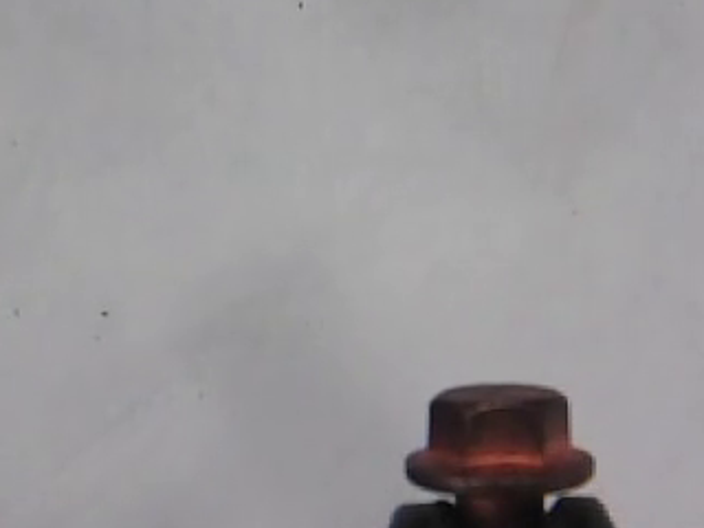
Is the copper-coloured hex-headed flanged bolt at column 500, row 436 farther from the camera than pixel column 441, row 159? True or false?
False
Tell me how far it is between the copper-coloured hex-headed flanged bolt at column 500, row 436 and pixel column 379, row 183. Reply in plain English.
roughly 21.7 cm
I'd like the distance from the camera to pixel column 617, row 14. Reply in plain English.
Around 32.1 cm.
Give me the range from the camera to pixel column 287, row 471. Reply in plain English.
31.3 cm.
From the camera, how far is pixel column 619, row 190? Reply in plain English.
Roughly 31.6 cm from the viewpoint.
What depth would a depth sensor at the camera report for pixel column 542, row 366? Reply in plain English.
Its depth is about 31.2 cm.
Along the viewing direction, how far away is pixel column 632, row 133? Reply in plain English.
Its depth is about 31.8 cm.
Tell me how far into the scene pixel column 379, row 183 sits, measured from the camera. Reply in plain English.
Maybe 32.0 cm.
